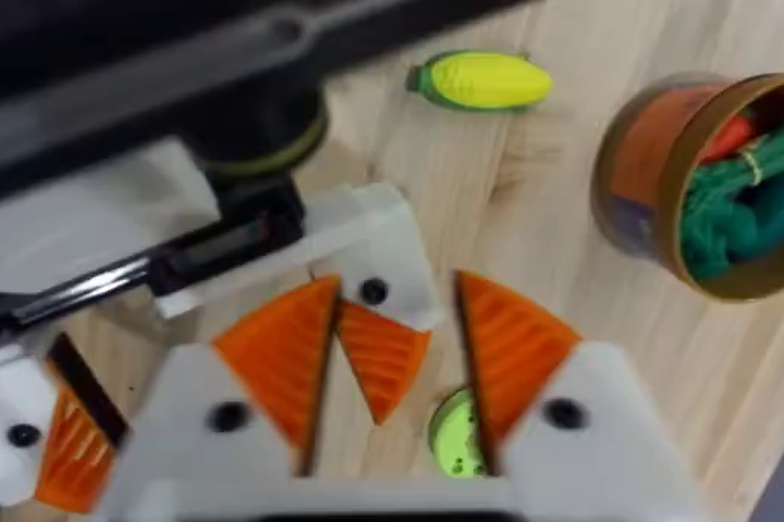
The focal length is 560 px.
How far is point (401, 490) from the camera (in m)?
0.107
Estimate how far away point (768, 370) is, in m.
0.525
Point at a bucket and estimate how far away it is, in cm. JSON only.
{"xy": [661, 130], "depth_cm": 34.2}
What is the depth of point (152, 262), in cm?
16.4
